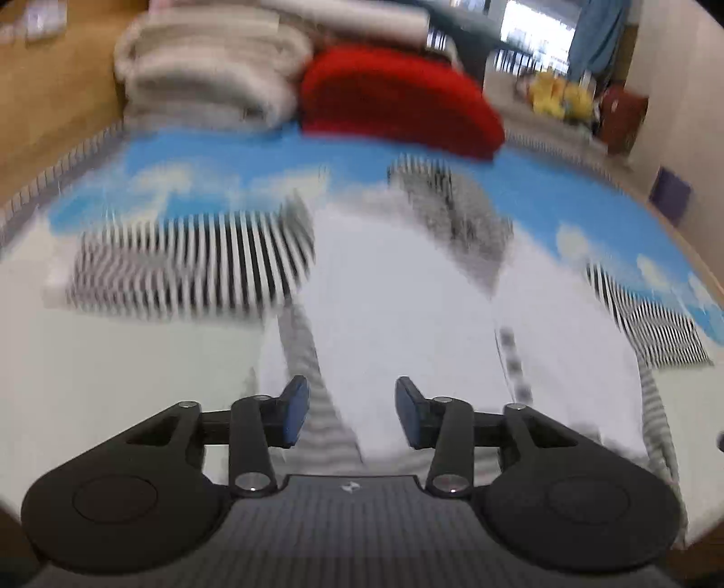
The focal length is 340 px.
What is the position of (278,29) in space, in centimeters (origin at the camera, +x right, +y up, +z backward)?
(-20.3, 72.5, -65.7)

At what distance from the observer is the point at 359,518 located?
0.05m

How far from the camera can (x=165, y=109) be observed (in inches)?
29.19

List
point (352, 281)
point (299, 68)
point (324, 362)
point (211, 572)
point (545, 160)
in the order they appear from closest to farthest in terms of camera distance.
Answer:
point (211, 572) < point (324, 362) < point (352, 281) < point (299, 68) < point (545, 160)

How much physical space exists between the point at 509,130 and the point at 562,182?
0.50 metres

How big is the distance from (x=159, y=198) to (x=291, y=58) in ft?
1.71

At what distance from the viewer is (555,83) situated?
111.7cm

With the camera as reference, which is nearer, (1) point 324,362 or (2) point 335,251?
(1) point 324,362

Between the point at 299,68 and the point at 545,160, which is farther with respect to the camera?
the point at 545,160

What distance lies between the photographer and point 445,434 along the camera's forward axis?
80mm

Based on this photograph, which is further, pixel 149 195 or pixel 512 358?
pixel 149 195

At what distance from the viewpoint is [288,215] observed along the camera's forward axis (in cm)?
52.2

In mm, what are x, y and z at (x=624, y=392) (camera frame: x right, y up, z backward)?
(362, -121, -332)

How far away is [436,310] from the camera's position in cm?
40.6

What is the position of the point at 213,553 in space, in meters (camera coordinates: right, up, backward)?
(-0.022, -0.040, -0.039)

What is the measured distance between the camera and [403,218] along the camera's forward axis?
537mm

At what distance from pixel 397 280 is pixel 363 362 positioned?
13.9 centimetres

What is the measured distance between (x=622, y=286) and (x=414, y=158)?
57.2 centimetres

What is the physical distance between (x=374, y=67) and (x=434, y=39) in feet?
0.91

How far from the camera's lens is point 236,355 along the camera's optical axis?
33.3cm

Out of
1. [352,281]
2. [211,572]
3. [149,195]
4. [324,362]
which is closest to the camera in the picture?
[211,572]

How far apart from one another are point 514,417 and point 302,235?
444 mm

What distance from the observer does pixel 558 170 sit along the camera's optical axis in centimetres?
93.8
